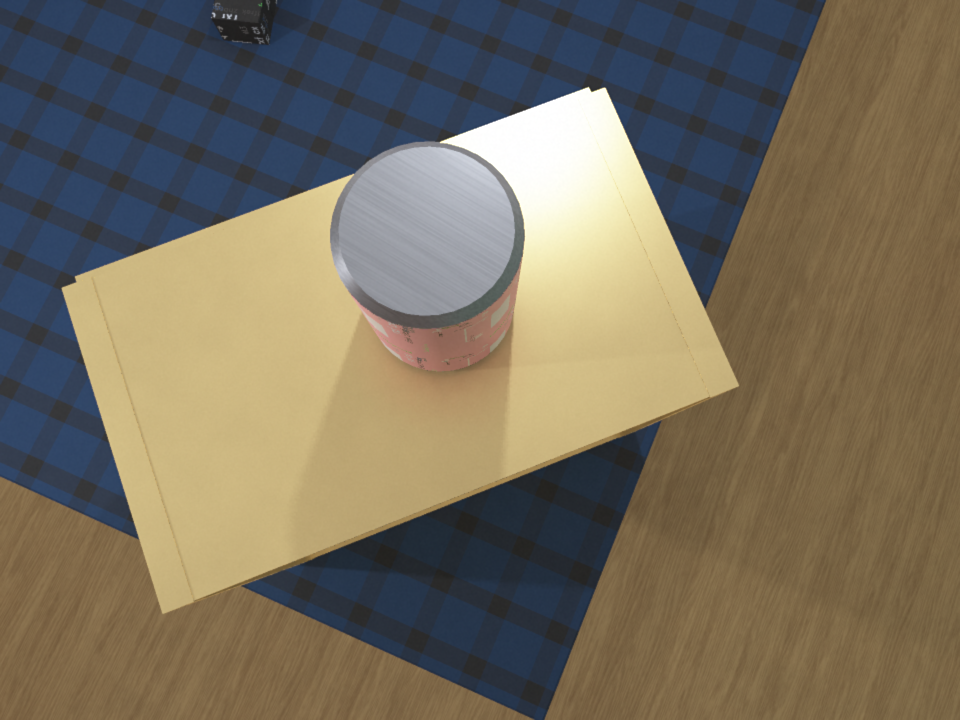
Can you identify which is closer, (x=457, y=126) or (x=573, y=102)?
(x=573, y=102)

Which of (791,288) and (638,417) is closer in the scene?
(638,417)

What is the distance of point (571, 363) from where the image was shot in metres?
0.401

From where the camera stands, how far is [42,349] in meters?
0.686

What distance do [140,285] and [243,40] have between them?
41.2 centimetres

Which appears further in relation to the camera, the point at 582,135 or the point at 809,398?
the point at 809,398

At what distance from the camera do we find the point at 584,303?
40.6 centimetres

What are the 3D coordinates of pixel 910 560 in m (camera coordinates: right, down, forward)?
(0.793, 0.369, 1.469)

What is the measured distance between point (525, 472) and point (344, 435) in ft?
0.924

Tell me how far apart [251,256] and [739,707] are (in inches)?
53.21

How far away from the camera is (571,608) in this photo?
0.648m

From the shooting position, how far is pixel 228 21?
2.303 ft

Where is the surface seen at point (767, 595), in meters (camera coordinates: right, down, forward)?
(0.526, 0.431, 1.460)

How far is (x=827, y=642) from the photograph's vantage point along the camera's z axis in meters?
1.445

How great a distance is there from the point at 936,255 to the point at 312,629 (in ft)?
4.573

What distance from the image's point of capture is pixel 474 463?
1.288ft

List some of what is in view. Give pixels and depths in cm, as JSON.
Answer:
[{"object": "can", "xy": [431, 252], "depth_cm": 29.7}]

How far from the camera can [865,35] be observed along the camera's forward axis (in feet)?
5.409
